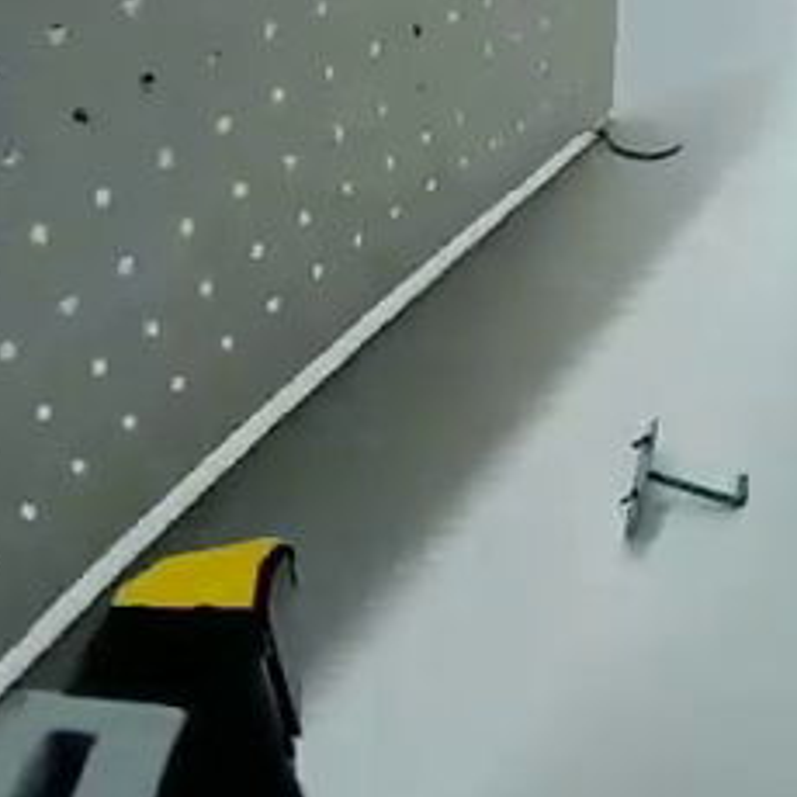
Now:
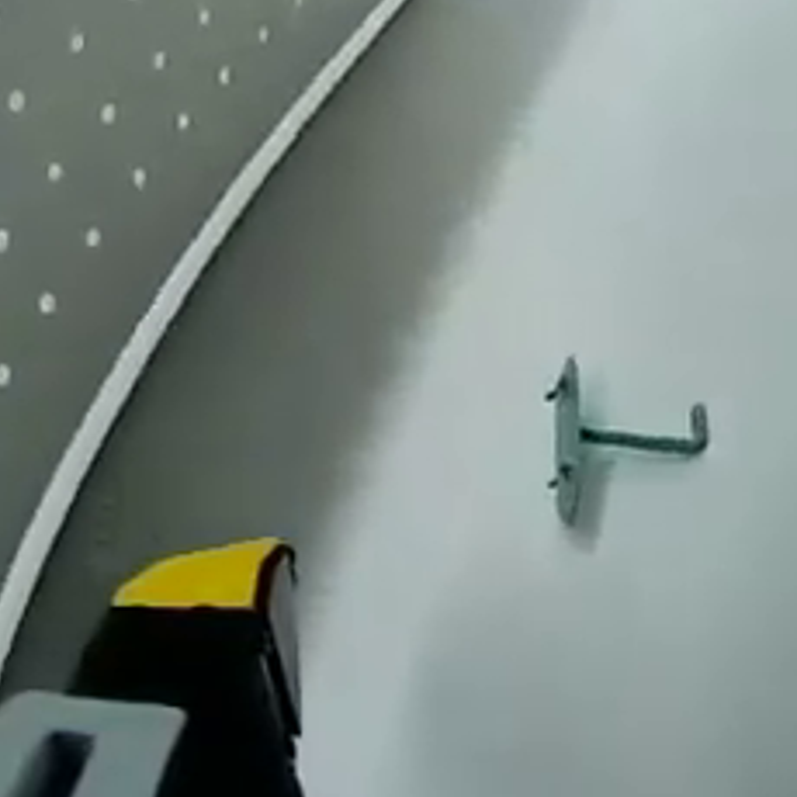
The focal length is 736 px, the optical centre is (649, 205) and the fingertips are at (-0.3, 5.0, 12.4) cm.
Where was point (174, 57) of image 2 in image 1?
[357, 189]
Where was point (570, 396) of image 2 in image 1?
[649, 447]
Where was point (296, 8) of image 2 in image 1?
[462, 167]
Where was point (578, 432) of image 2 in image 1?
[648, 472]
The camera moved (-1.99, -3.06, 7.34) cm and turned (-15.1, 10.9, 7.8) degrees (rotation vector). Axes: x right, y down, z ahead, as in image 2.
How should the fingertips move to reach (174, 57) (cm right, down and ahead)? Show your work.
Same point in image 1: (357, 189)
Lens distortion: too large to triangulate
Depth by eye ~ 19.7 cm
Right of the camera ~ -15.2 cm
Down from the camera ~ -4.8 cm
Offset = (right, down, depth) - fingertips = (-15.2, -4.8, 19.7) - (-0.3, 5.0, 12.4) = (-14.9, -9.8, 7.3) cm
Between the fingers? no
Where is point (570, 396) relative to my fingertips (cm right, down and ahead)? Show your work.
Same point in image 1: (649, 447)
Lens distortion: small
With the camera's turn undone = (649, 447) rotated by (15.1, -10.9, -7.8) degrees = (529, 254)
Disparity in y = 254 - 396 = -142 px
Pixels from centre = 254 - 205 = 49 px
Depth = (focal length * move down - pixels from centre * move ahead) / disparity = (736 * (-3.06) - 49 * 7.34) / (-142) = (-2252.16 - 359.66) / (-142) = -2611.82 / (-142) = 18.4 cm
Right of the camera = (x - centre x) * depth / focal length = (570 - 649) * 18.4 / 736 = -2.0 cm
Down from the camera = (y - centre y) * depth / focal length = (396 - 205) * 18.4 / 736 = 4.8 cm
Offset = (right, down, depth) - fingertips = (-2.0, 4.8, 18.4) - (-0.3, 5.0, 12.4) = (-1.7, -0.2, 6.0) cm
Between the fingers? no
